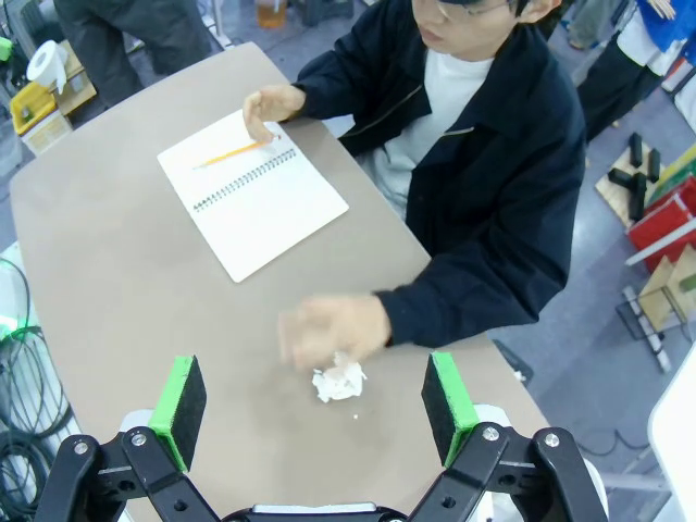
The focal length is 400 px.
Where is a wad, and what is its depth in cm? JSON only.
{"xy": [339, 382], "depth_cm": 52.5}
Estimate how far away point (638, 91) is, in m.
1.228
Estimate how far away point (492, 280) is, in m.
0.521
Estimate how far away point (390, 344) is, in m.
0.500
